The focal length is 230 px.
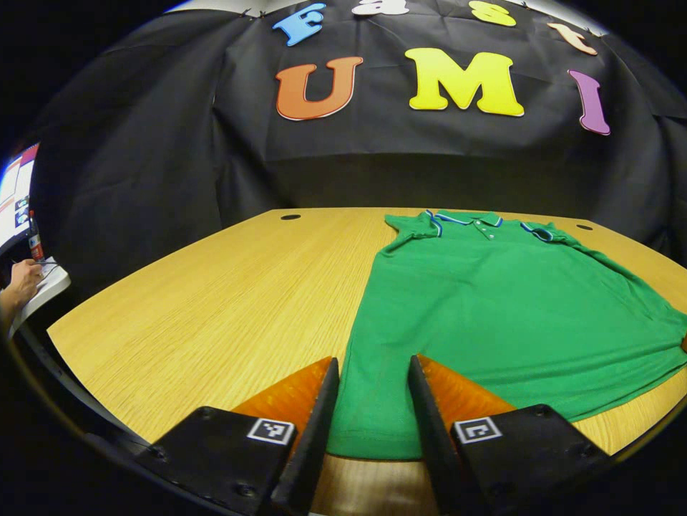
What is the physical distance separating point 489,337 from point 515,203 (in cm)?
58.4

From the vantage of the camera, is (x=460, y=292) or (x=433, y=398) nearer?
(x=433, y=398)

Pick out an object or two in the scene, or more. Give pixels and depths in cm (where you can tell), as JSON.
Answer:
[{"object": "wooden table", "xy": [245, 287], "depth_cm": 26.4}, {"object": "green polo shirt", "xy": [495, 301], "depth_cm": 18.2}, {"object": "lit screen", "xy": [12, 201]}]

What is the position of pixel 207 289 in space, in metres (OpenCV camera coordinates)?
(-0.181, 0.044, 0.261)

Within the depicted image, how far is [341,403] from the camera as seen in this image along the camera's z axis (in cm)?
11.3

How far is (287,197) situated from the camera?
0.692 meters

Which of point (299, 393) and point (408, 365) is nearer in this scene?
point (299, 393)

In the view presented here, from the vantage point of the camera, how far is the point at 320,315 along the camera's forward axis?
0.675 feet

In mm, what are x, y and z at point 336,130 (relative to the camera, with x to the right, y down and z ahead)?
(-34, -424, 578)

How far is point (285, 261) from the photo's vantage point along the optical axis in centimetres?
32.6

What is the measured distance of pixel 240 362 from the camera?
0.151m

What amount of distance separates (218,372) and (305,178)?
635 millimetres

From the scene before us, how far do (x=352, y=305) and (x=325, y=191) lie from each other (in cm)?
52.4

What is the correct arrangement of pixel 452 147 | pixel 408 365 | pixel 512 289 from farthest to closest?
pixel 452 147 > pixel 512 289 > pixel 408 365

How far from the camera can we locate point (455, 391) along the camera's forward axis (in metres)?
0.085

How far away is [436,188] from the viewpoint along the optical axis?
0.564 m

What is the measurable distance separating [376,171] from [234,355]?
0.597 meters

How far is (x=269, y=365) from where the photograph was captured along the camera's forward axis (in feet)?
0.494
